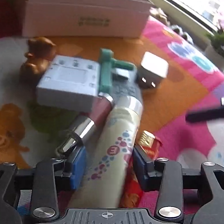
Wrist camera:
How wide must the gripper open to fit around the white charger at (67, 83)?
~50 mm
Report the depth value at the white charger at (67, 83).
~175 mm
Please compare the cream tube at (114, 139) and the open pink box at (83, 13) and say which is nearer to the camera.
the cream tube
